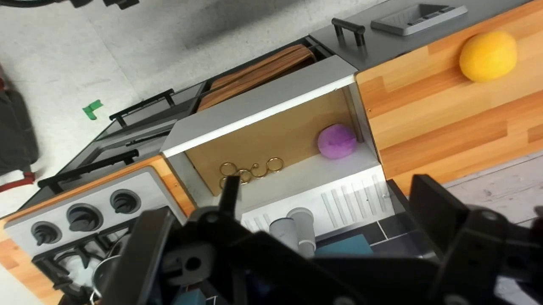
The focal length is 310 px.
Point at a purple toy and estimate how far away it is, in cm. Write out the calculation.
Pixel: (337, 141)
Edges: (318, 148), (355, 135)
Apparent size = sqrt((355 - 318)**2 + (148 - 135)**2) = 39 px
Real size ~ 7.3 cm
Depth = focal length * real size / apparent size = 310 * 7.3 / 39 = 58.0 cm
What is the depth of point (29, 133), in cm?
113.9
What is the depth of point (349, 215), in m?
0.567
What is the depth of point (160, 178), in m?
0.541
